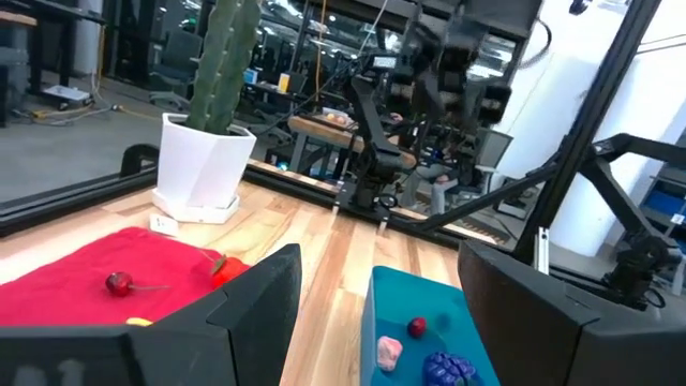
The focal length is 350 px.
- With the least rotation, the arm should get the white pot located at <204, 157> off the edge of the image. Should the camera yaw right or left?
A) left
B) right
- B)
- Using clock directions with 12 straight ahead, is the white pot located at <204, 157> nearer 3 o'clock or 9 o'clock for someone behind the camera facing the same way?
A) 3 o'clock
B) 9 o'clock
- B)
- If the camera pans right, will the red cloth located at <58, 296> drift toward the middle of the frame?
A) yes
B) no
- B)
